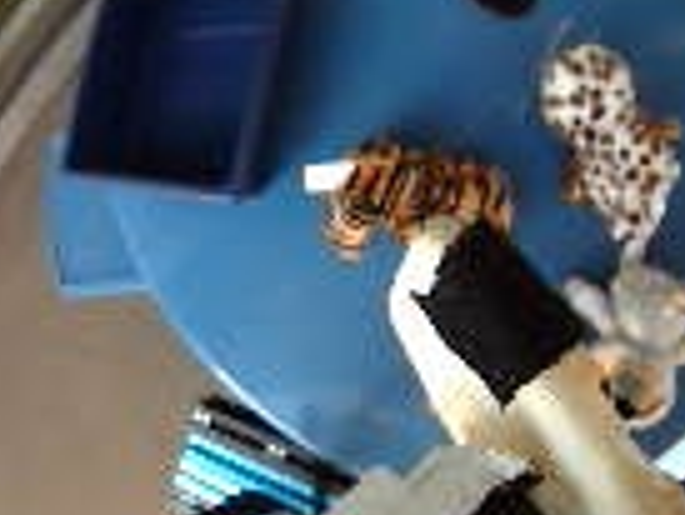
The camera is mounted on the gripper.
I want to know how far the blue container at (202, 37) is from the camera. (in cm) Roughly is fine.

Roughly 43 cm from the viewpoint.

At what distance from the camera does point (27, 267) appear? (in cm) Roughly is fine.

It's roughly 141 cm from the lens.

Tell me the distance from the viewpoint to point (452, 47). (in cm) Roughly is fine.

39 cm.

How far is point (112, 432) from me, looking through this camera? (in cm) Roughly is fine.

It's 127 cm away.

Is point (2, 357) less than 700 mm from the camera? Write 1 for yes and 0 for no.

0

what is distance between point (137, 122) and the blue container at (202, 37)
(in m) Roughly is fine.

Around 0.14 m, point to point.

